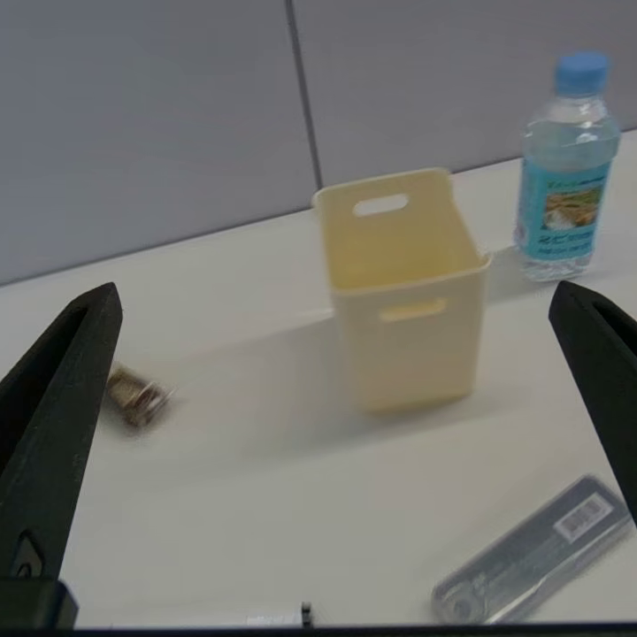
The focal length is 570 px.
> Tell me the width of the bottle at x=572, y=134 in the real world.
6.0 cm.
